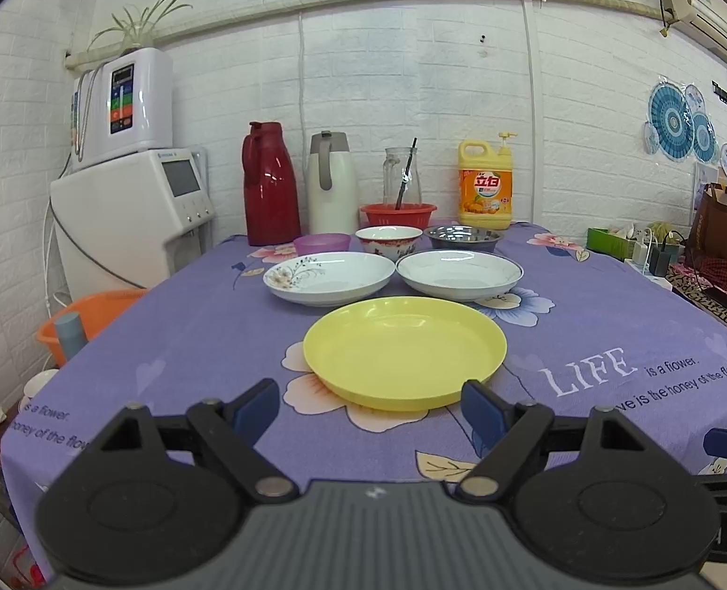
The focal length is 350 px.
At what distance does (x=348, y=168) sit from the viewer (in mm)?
792

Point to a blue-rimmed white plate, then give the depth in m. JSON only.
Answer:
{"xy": [459, 274], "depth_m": 0.502}

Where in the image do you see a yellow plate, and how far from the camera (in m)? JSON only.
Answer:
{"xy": [406, 352], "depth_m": 0.320}

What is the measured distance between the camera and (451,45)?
2.577ft

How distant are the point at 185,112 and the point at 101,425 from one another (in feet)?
3.09

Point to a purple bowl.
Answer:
[322, 243]

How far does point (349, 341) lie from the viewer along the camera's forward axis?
0.34 metres

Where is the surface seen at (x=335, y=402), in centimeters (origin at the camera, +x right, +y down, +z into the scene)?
(-2.2, 8.2, 26.0)

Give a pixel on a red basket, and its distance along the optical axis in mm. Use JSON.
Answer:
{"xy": [398, 213], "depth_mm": 766}

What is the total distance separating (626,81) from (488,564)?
1.39m

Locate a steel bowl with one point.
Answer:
(462, 237)

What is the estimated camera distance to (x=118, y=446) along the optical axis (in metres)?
0.07

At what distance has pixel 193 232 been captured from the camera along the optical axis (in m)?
0.83

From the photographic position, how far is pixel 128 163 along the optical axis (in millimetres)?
655

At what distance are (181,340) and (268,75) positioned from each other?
80.5 centimetres

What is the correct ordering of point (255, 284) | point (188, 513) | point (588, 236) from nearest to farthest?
1. point (188, 513)
2. point (255, 284)
3. point (588, 236)

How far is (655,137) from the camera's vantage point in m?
0.84

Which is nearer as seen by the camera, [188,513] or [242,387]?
[188,513]

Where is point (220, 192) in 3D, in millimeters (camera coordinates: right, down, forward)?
(-416, -296, 926)

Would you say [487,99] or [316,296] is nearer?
[316,296]

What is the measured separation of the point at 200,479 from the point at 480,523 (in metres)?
0.05

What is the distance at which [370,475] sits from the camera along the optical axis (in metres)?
0.19

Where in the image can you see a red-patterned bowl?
(388,239)
